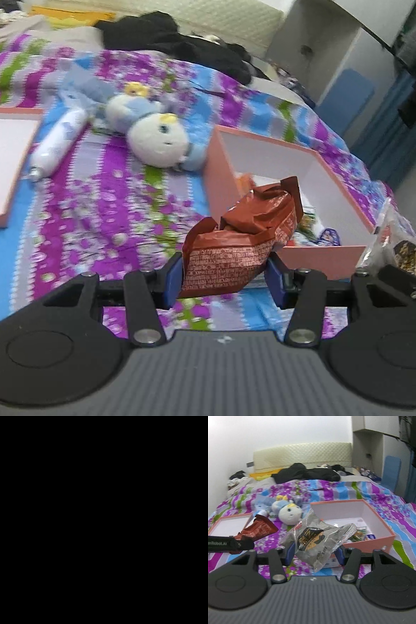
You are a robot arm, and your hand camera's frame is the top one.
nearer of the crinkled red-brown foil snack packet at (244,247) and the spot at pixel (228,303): The crinkled red-brown foil snack packet at (244,247).
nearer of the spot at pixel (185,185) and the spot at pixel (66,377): The spot at pixel (66,377).
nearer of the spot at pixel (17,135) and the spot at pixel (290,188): The spot at pixel (290,188).
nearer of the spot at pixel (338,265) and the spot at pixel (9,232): The spot at pixel (9,232).
